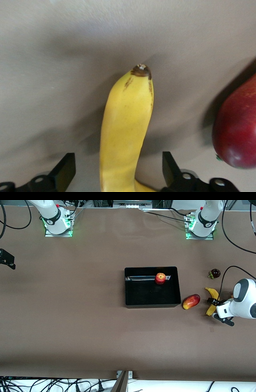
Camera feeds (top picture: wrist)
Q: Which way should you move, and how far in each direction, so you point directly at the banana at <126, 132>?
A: Right by 0.008 meters; up by 0.040 meters.
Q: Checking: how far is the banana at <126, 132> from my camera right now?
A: 0.118 meters.
